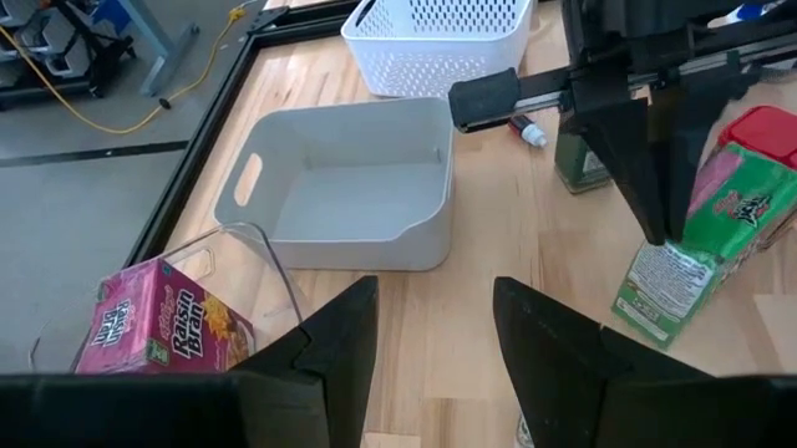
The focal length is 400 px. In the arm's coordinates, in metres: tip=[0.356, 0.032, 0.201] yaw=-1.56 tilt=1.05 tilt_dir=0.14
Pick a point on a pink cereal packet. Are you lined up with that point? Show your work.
Pink cereal packet: pixel (163, 325)
Spot straight below the gripper: below the picture
Gap right in the picture ≈ -0.176 m
Gap up in the picture ≈ 0.051 m
Picture right, in the arm's axes = (cos(yaw), sin(yaw)) = (cos(-1.56), sin(-1.56)) = (0.011, -1.000)
Picture up, in the arm's axes = (-sin(yaw), cos(yaw)) = (1.000, 0.011)
Move = gap right · picture right + gap up · picture up = -0.176 · (0.011, -1.000) + 0.051 · (1.000, 0.011) = (0.049, 0.177) m
Goal = tip + move = (0.356, 0.032) + (0.049, 0.177) = (0.405, 0.209) m
Distance to move = √(0.049² + 0.177²) = 0.184 m
Lined up (within 0.02 m)? 0.184 ≥ 0.02, so no
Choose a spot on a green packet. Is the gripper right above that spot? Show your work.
Green packet: pixel (684, 254)
Spot straight below the gripper: below the picture
Gap right in the picture ≈ 0.110 m
Gap up in the picture ≈ 0.060 m
Picture right, in the arm's axes = (cos(yaw), sin(yaw)) = (cos(-1.56), sin(-1.56)) = (0.011, -1.000)
Picture up, in the arm's axes = (-sin(yaw), cos(yaw)) = (1.000, 0.011)
Move = gap right · picture right + gap up · picture up = 0.110 · (0.011, -1.000) + 0.060 · (1.000, 0.011) = (0.061, -0.109) m
Goal = tip + move = (0.356, 0.032) + (0.061, -0.109) = (0.417, -0.077) m
Distance to move = √(0.061² + (-0.109)²) = 0.125 m
Lined up (within 0.02 m)? 0.125 ≥ 0.02, so no
